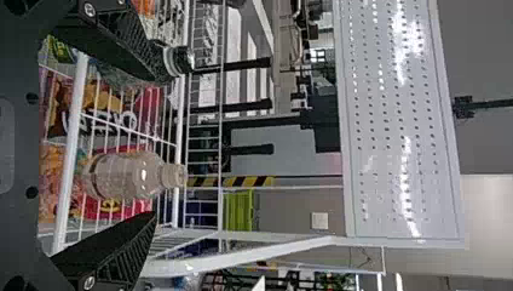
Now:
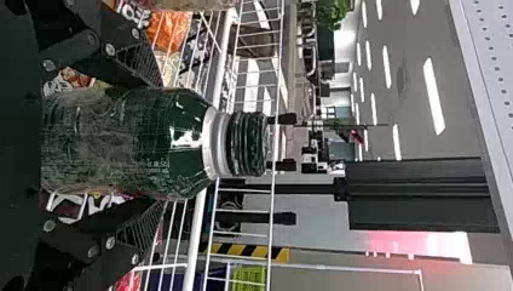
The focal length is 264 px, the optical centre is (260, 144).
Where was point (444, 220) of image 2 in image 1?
hidden
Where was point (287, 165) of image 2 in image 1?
[263, 103]
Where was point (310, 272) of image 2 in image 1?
[290, 193]
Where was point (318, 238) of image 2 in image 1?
[297, 166]
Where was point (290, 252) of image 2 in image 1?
[275, 180]
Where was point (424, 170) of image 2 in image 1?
hidden
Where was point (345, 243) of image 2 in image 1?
[319, 168]
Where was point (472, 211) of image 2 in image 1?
hidden
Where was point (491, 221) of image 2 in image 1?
hidden
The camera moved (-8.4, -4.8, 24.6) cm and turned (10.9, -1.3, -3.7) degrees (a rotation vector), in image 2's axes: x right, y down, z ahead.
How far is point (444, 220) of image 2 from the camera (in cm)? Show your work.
Same point in image 1: hidden, so can't triangulate
Depth ≈ 118.8 cm
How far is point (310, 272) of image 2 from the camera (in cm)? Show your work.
Same point in image 1: (290, 193)
Lens distortion: small
Without the rotation = (290, 193) rotated by (-10.9, 1.3, 3.7) degrees = (293, 250)
Parallax in y = 250 − 272 = -22 px
Pixels from centre = 250 − 144 = 106 px
Depth = (focal length × move down − pixels from centre × move ahead) ÷ parallax = (264 × (-4.8) − 106 × 24.6) ÷ (-22) = (-1267.2 − 2607.6) ÷ (-22) = -3874.8 ÷ (-22) = 176.1 cm
